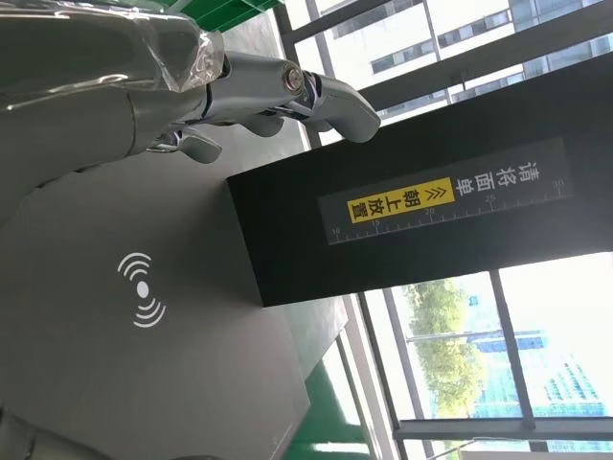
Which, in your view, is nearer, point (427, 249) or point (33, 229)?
point (33, 229)

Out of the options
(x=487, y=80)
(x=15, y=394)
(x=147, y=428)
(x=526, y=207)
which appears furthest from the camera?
(x=487, y=80)

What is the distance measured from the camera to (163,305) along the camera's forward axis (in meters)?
0.292

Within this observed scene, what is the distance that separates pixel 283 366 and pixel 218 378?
0.493 ft

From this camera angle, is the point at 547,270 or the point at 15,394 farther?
the point at 547,270

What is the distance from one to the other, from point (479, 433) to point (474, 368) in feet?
1.801

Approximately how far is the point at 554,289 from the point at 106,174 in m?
3.205

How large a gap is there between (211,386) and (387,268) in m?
0.188

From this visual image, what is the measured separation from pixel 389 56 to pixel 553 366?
240.7cm

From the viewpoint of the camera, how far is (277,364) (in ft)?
1.524

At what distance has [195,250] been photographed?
13.84 inches

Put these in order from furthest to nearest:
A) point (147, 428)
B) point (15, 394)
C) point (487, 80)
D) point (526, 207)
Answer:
point (487, 80) → point (526, 207) → point (147, 428) → point (15, 394)

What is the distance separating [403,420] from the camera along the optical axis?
3.552 meters

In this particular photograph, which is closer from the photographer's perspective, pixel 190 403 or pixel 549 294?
pixel 190 403

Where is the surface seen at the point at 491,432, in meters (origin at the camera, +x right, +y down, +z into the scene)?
(1.420, 1.564, 3.316)

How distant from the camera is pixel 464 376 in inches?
130.09

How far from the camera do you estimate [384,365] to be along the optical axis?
137.52 inches

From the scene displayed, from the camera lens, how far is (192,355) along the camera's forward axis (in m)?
0.317

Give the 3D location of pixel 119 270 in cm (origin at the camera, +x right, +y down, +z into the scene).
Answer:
(-12.1, 2.6, 25.6)

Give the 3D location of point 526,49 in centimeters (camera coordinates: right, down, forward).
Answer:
(120.3, -99.5, 236.7)

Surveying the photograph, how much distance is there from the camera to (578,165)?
0.326m

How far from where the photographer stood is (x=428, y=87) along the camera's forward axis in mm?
2519

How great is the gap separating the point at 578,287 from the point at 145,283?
3.200 metres
